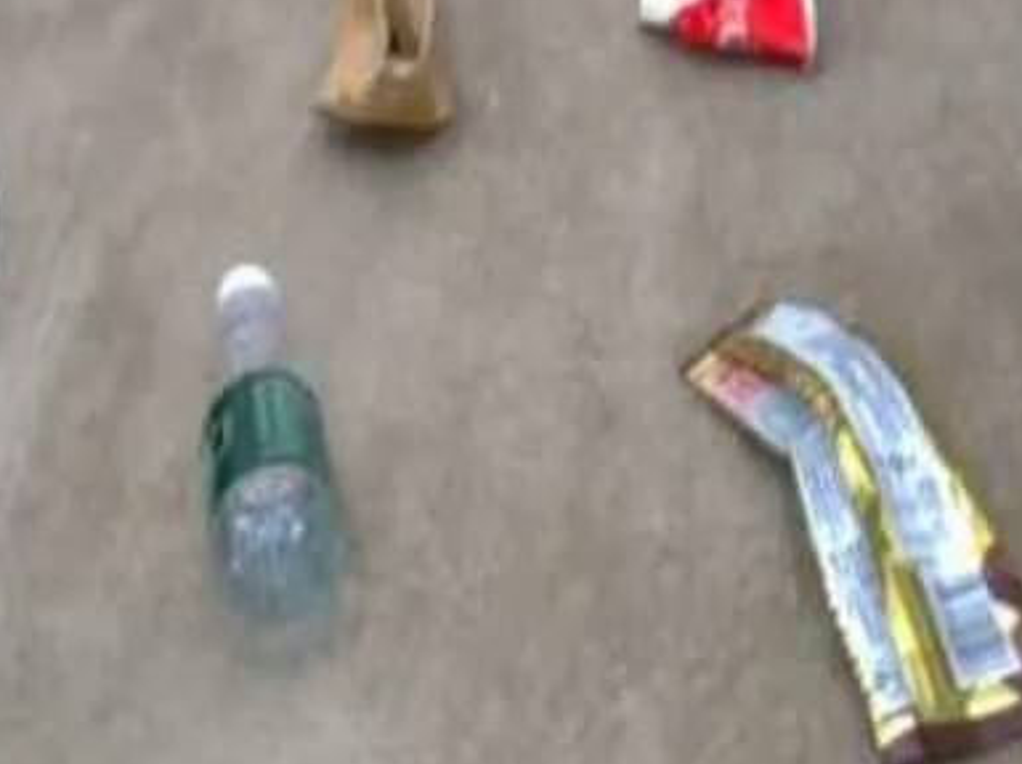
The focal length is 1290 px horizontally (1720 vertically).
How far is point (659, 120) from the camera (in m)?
0.75
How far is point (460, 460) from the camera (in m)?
0.63
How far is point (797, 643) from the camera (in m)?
0.52
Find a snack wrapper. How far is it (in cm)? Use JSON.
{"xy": [882, 534], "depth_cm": 51.2}
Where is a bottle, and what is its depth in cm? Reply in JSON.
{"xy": [272, 492], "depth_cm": 55.8}
